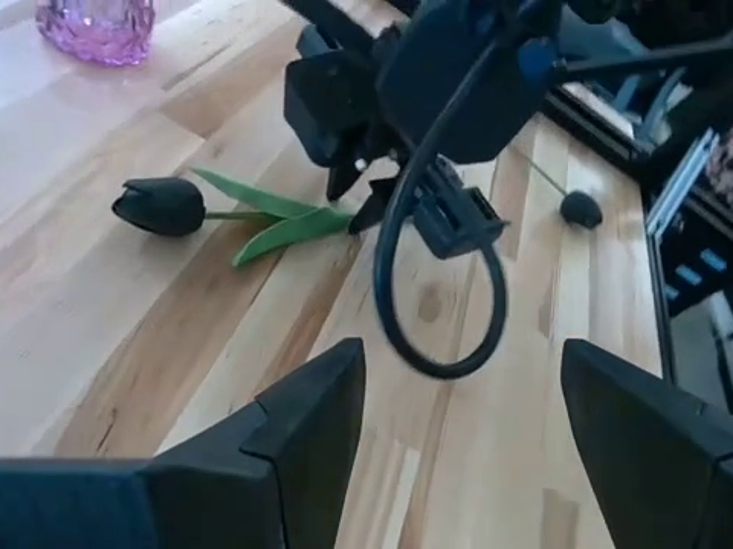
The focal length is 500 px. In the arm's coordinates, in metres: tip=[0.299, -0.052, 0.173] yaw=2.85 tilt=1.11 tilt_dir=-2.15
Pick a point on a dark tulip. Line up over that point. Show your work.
Dark tulip: at (162, 205)
Going straight down, the gripper lands at: (257, 532)
Gap right in the picture ≈ -0.091 m
Gap up in the picture ≈ 0.145 m
Picture right, in the arm's axes = (cos(yaw), sin(yaw)) = (cos(2.85), sin(2.85)) = (-0.958, 0.287)
Picture up, in the arm's axes = (-sin(yaw), cos(yaw)) = (-0.287, -0.958)
Move = gap right · picture right + gap up · picture up = -0.091 · (-0.958, 0.287) + 0.145 · (-0.287, -0.958) = (0.046, -0.165) m
Goal = tip + move = (0.299, -0.052) + (0.046, -0.165) = (0.345, -0.217) m
Length of the move = √(0.046² + (-0.165)²) = 0.171 m
Lined up to begin with (within 0.02 m)? 0.171 ≥ 0.02, so no
